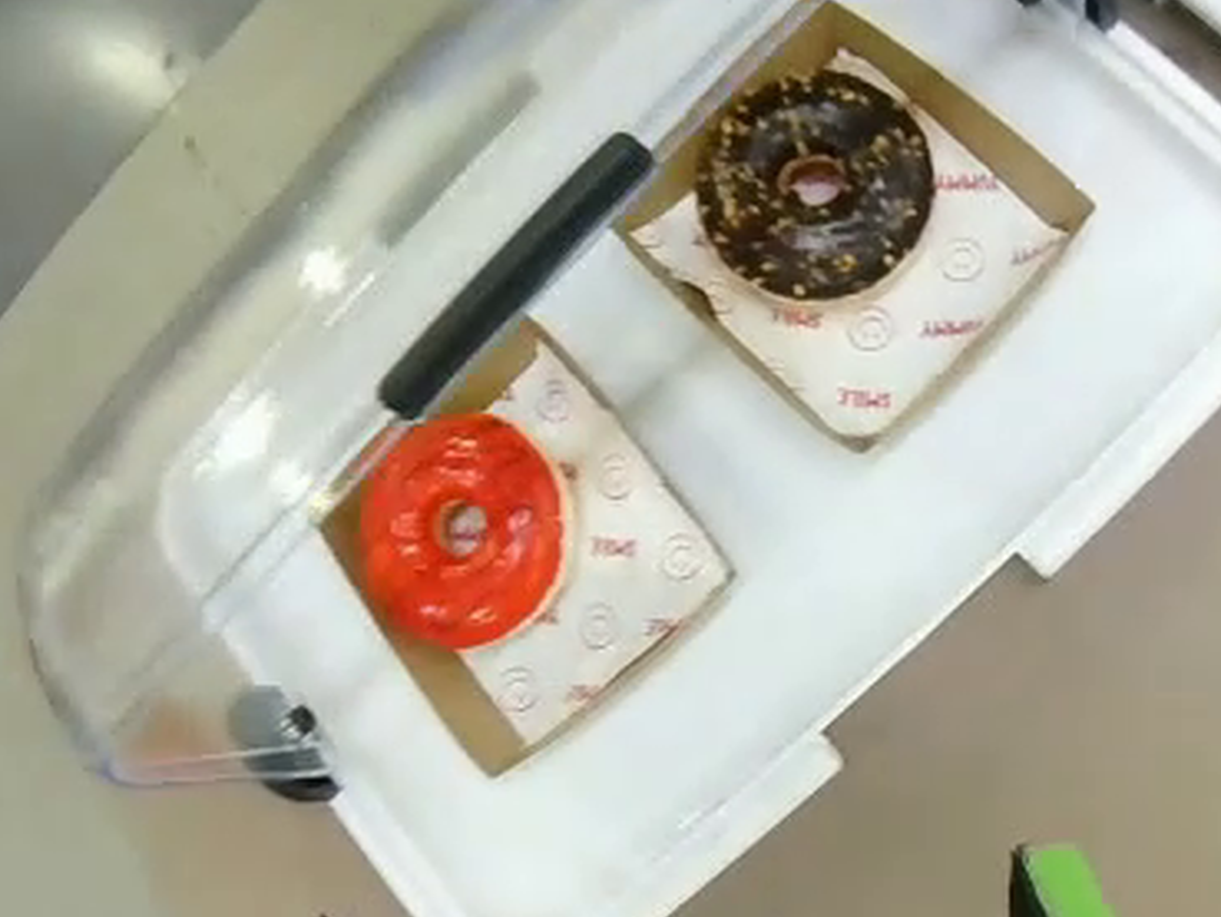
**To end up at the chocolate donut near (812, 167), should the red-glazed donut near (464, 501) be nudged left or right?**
right

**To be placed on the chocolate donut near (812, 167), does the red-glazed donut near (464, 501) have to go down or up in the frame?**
up

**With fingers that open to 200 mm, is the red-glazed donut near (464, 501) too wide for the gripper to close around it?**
no

